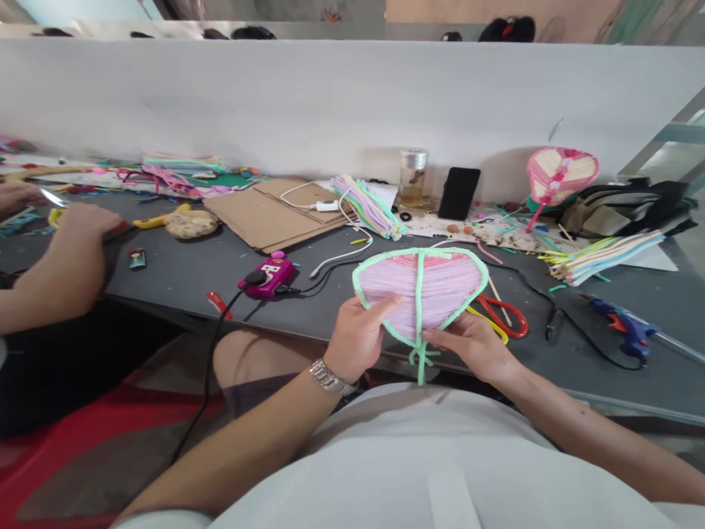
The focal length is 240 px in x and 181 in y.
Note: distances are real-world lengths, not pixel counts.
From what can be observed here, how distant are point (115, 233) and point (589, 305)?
1.001m

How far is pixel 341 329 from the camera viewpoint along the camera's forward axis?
0.266m

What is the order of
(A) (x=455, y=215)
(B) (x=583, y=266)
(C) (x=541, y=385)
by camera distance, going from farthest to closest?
(A) (x=455, y=215)
(B) (x=583, y=266)
(C) (x=541, y=385)

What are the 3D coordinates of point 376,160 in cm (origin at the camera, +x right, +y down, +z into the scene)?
(7.5, -40.9, 70.8)

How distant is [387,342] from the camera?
1.212 feet

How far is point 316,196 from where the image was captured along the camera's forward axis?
71.6 cm

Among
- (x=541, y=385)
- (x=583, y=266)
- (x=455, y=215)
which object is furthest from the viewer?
(x=455, y=215)

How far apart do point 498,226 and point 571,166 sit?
222 mm

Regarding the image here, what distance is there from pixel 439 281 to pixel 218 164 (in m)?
0.924

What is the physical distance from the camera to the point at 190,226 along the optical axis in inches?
24.30

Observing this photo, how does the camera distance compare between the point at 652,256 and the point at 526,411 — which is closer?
the point at 526,411

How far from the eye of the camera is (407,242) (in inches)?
21.73

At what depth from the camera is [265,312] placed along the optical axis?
17.90 inches

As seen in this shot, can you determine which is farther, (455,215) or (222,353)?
(455,215)

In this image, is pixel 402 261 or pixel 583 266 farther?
pixel 583 266

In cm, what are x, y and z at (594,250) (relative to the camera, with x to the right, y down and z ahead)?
(48.2, -3.8, 39.8)

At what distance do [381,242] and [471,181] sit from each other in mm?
310

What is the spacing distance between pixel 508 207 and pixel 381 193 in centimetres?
35.9

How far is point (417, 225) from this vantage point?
0.590m

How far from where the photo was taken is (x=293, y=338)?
0.457 metres

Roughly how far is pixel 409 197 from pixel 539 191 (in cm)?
32.3

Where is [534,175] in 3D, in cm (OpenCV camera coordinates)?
(41.5, -27.2, 47.8)

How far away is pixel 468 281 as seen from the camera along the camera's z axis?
26.3 cm
